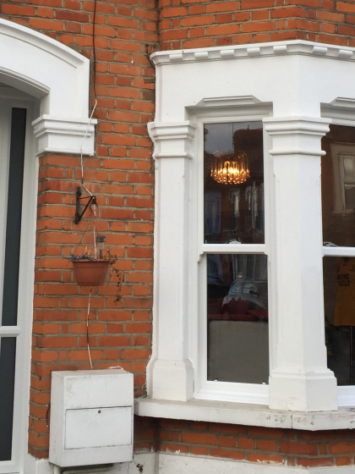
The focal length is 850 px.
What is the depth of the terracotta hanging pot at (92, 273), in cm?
535.9
